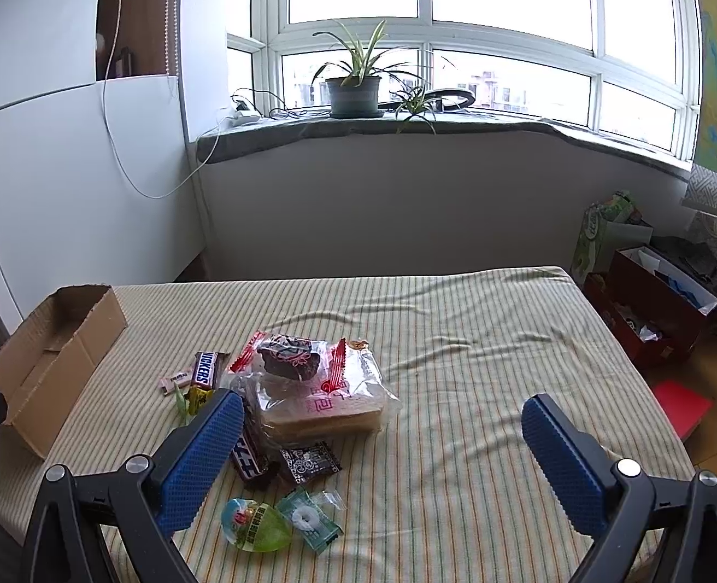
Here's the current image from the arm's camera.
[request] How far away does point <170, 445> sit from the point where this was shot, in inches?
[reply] 2.9
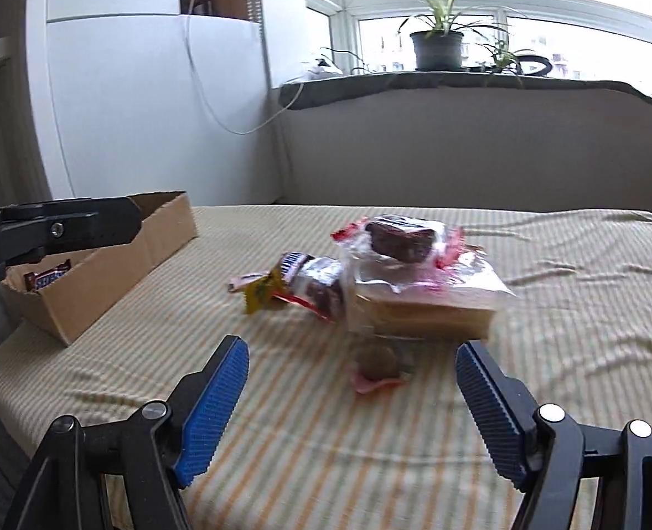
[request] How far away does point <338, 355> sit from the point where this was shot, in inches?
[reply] 9.0
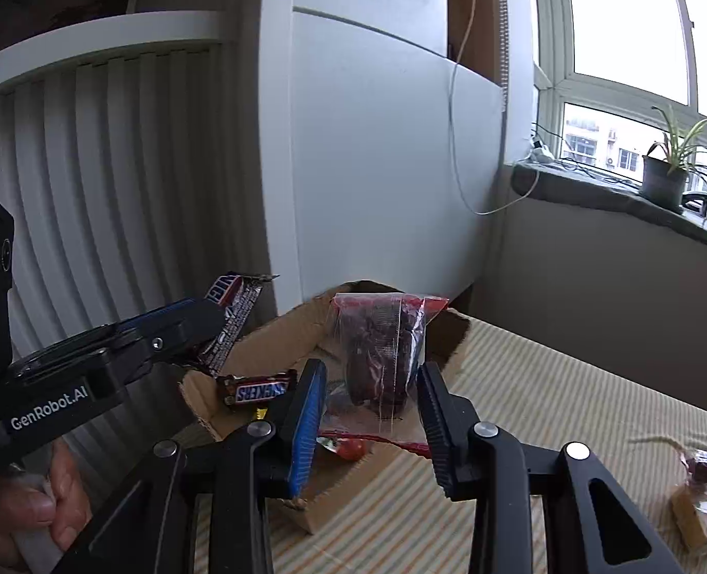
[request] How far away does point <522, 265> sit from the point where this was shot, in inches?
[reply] 29.4
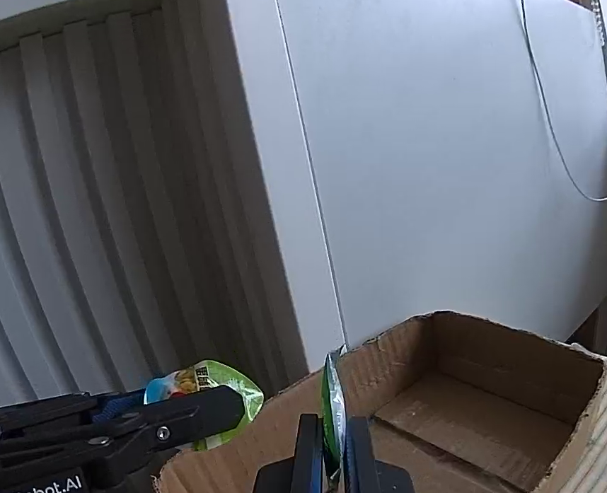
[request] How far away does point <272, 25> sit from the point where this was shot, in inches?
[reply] 9.9
